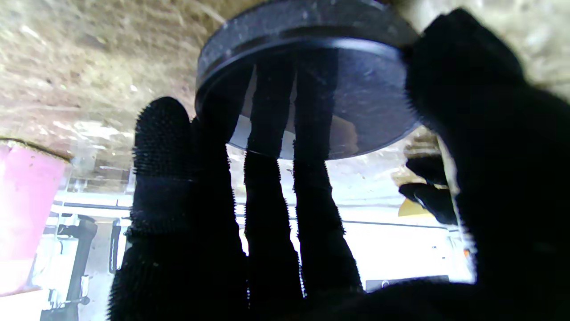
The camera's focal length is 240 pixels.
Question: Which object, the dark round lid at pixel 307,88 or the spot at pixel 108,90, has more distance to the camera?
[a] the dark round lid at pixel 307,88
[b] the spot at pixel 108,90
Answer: [b] the spot at pixel 108,90

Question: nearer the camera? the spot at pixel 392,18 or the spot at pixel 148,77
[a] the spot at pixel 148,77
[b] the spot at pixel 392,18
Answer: [b] the spot at pixel 392,18

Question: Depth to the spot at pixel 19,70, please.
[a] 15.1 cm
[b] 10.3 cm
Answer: [b] 10.3 cm

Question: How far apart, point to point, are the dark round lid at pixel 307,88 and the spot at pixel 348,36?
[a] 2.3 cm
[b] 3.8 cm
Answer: [a] 2.3 cm

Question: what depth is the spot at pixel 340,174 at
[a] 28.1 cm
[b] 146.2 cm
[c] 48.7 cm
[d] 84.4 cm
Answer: [a] 28.1 cm

